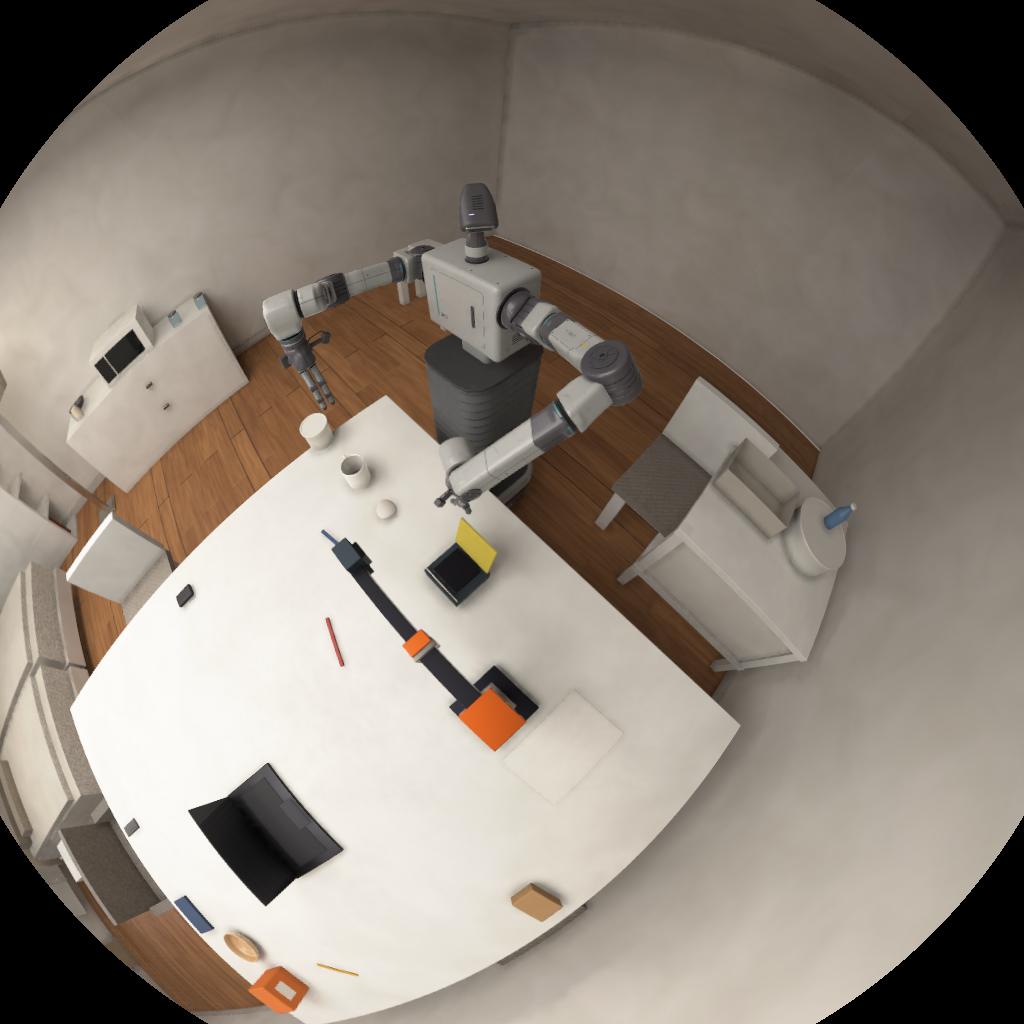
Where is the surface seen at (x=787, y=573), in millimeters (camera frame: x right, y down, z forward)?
(1180, 263, 1207)

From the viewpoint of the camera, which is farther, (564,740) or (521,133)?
(521,133)

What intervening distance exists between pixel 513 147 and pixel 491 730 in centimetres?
486.9

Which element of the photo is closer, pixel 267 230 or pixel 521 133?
pixel 267 230

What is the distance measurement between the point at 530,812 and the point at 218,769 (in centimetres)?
104.5

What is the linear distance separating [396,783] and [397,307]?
135.74 inches

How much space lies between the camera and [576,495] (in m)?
2.110

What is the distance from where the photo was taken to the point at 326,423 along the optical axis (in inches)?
46.13

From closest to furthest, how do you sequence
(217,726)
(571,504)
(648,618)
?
(217,726)
(648,618)
(571,504)

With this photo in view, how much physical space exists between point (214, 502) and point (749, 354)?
457.8cm

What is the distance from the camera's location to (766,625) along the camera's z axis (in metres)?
1.175

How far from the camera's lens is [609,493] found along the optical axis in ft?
7.004

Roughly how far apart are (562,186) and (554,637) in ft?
13.574

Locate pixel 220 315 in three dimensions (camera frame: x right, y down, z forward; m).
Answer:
(-2.587, -1.744, 2.096)

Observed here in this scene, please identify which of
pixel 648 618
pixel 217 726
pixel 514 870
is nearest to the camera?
pixel 514 870

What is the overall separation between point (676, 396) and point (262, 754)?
3.273 m

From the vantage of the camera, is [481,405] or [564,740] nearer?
[564,740]

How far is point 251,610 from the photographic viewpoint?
0.953 meters

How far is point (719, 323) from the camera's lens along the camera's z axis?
2.666 metres

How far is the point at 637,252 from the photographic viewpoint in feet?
8.986

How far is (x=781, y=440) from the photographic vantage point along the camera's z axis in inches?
100.09

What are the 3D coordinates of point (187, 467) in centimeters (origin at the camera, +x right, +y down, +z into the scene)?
(-253.2, -34.7, 197.7)

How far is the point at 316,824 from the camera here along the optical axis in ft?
2.204
